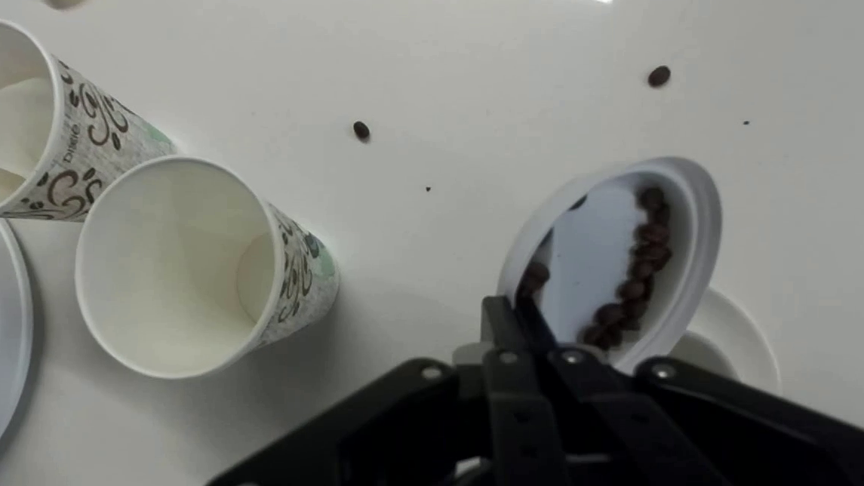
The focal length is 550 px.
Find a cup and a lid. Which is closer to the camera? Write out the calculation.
Cup: pixel (208, 277), depth ≈ 29.5 cm
Lid: pixel (577, 238), depth ≈ 18.2 cm
Comparison: 18.2 < 29.5
Closer to the camera: lid
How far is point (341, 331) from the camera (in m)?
0.322
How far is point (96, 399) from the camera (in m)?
0.346
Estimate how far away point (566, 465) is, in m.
0.087
